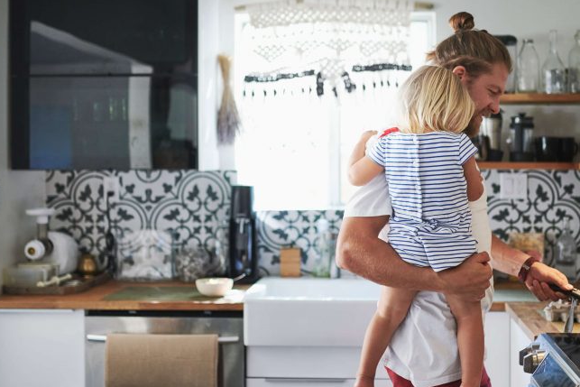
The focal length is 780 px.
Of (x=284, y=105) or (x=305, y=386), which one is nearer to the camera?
(x=305, y=386)

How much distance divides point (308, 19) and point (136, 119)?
89 cm

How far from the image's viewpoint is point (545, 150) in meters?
3.18

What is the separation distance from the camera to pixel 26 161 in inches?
129

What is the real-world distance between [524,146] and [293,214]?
108 centimetres

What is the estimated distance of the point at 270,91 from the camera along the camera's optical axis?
3.52 m

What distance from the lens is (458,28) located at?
6.68ft

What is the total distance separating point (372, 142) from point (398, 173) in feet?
0.36

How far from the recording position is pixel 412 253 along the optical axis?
1.83 m

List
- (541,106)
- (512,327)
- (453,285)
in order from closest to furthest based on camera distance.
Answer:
1. (453,285)
2. (512,327)
3. (541,106)

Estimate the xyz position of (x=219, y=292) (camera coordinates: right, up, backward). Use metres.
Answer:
(-0.28, -0.39, -3.08)

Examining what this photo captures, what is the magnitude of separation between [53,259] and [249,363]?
105cm

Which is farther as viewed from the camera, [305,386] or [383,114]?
[383,114]

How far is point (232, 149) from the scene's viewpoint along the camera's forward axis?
357 cm

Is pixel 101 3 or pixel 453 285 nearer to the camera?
pixel 453 285

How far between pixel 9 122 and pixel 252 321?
1.33 meters

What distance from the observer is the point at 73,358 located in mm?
3037

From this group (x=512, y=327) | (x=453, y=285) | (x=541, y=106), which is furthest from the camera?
(x=541, y=106)

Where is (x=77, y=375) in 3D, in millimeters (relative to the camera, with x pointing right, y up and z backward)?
(-813, -699, -3039)

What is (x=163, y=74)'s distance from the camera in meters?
3.19

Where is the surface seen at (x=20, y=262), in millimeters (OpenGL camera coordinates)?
(-1143, -293, -3398)

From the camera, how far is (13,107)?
10.8 feet

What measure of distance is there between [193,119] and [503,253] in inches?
58.0
